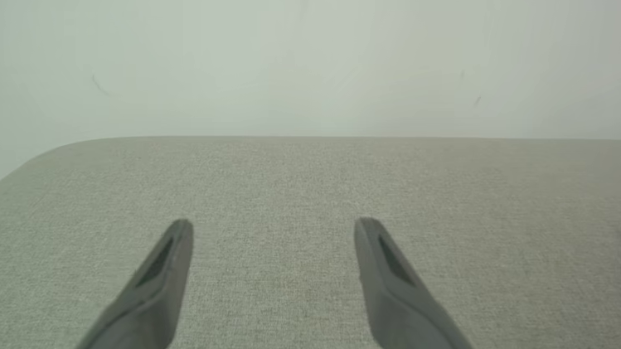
Report the depth value at the spot at (30,232). (in centimetres) No need to be exact. -> 31 centimeters
Report the depth value at the spot at (42,27). (in centimetres) No need to be exact. -> 57 centimeters
Report the depth value at the spot at (160,299). (in centimetres) No need to be exact. -> 8 centimeters
Report the depth value at the spot at (340,293). (in centimetres) No need to be exact. -> 26 centimeters
Report the depth value at the spot at (434,110). (in centimetres) No need to be exact. -> 65 centimeters
Report the depth value at the spot at (337,203). (in centimetres) No need to be exact. -> 34 centimeters
